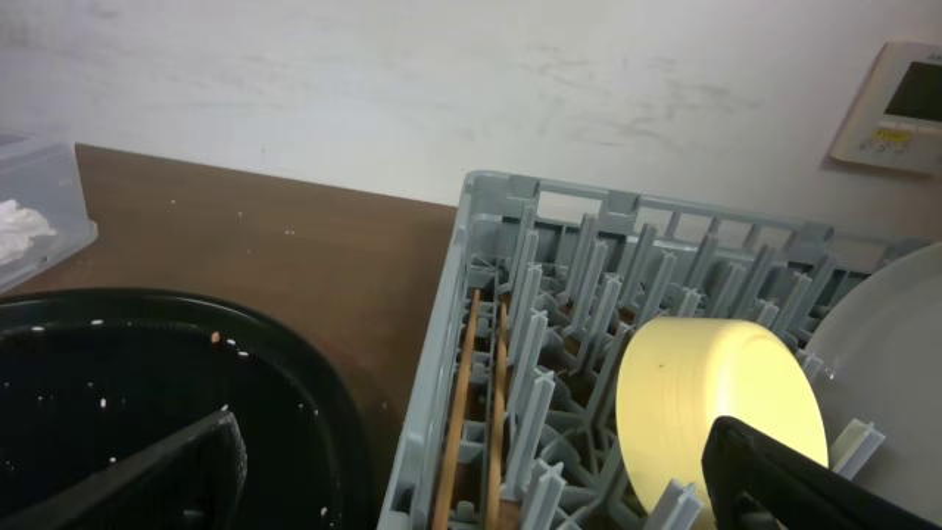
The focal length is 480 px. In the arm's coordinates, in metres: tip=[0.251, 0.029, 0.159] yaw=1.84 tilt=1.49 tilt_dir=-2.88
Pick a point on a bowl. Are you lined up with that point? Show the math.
Bowl: pixel (723, 398)
Going straight down, the gripper lands: below the image
Error right in the image ~ 0.124 m
Error up in the image ~ 0.092 m
Image right, in the arm's axes = (cos(yaw), sin(yaw)) = (cos(1.84), sin(1.84)) = (-0.266, 0.964)
Image up, in the arm's axes = (-sin(yaw), cos(yaw)) = (-0.964, -0.266)
Move = error right * image right + error up * image up = 0.124 * (-0.266, 0.964) + 0.092 * (-0.964, -0.266) = (-0.122, 0.095) m
New position = tip + move = (0.251, 0.029) + (-0.122, 0.095) = (0.129, 0.124) m
Distance to move = sqrt((-0.122)**2 + 0.095**2) = 0.155 m
Lined up (within 0.02 m)? 0.155 >= 0.02, so no
